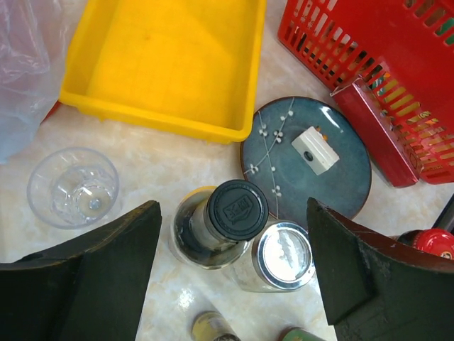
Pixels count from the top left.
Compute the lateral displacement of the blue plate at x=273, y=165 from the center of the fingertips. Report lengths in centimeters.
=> 6.1 centimeters to the right.
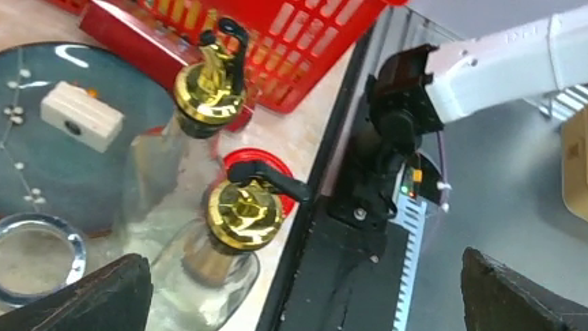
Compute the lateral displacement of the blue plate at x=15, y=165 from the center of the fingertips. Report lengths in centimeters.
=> 25.5 centimeters to the left.
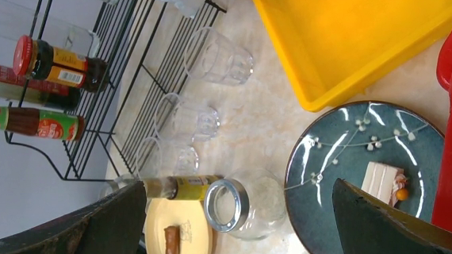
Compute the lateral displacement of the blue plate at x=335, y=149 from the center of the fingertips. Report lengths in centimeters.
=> 11.9 centimeters to the right.
